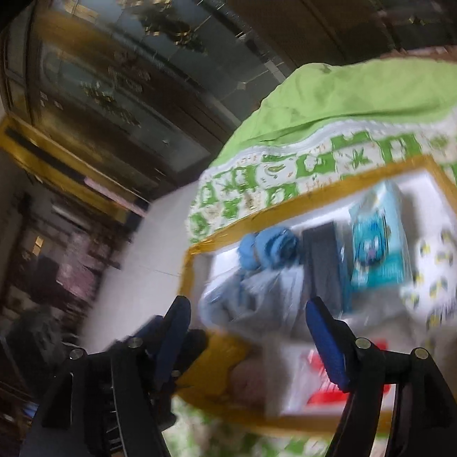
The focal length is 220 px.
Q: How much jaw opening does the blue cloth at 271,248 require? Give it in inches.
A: 1.4in
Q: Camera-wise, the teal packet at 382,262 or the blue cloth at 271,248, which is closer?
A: The teal packet
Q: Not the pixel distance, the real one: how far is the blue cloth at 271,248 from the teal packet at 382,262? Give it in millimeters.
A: 97mm
